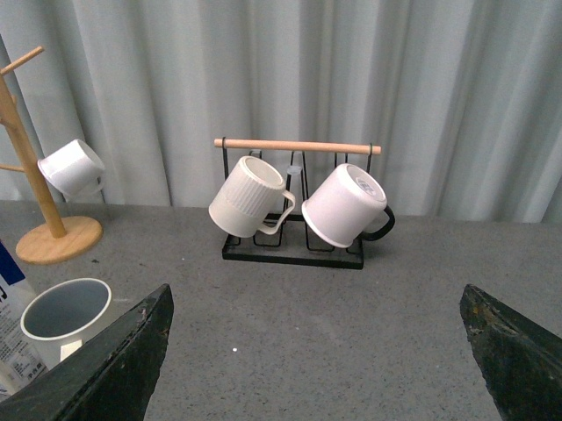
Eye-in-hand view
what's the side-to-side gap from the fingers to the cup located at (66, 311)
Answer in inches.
left 9 in
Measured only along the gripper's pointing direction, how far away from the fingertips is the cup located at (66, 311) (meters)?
0.19 m
